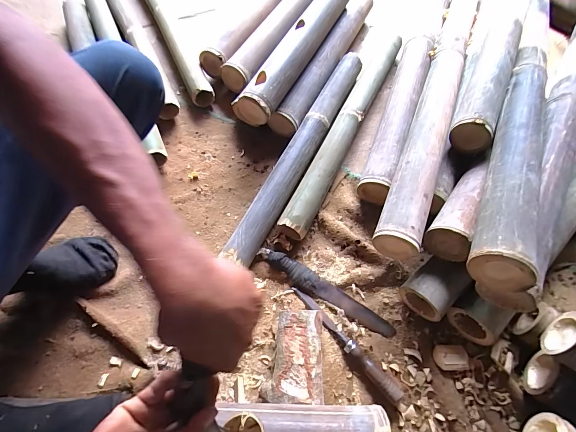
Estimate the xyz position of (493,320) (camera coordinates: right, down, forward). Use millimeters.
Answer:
(325, 164, 496)

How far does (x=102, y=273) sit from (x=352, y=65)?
735mm

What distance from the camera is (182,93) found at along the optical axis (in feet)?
2.530

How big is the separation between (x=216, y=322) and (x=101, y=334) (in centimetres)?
40.8

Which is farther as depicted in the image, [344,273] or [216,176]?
[216,176]

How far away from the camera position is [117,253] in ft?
1.931

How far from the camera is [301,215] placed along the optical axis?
58.7 cm

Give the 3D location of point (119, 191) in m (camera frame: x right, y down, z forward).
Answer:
(-0.126, -0.018, 0.225)

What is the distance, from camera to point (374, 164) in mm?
632

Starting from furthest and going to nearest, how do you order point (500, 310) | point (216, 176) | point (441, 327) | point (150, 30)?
point (150, 30) > point (216, 176) > point (441, 327) > point (500, 310)

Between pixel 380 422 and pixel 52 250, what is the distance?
605 millimetres

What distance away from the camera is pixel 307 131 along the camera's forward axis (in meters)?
0.675

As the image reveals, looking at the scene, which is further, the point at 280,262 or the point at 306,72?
the point at 306,72

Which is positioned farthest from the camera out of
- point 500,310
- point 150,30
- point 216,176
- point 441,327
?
point 150,30

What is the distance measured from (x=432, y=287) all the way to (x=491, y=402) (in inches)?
7.86

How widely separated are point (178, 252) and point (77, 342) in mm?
445

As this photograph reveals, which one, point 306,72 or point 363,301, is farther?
point 306,72

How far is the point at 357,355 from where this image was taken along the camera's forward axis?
52.0 centimetres

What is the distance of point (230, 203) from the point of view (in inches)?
25.62

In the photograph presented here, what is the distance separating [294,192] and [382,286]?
0.248 metres

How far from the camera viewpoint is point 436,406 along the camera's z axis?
504 millimetres

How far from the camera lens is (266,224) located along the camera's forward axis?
0.583m

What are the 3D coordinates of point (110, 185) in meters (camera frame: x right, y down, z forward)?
(-0.132, -0.023, 0.224)
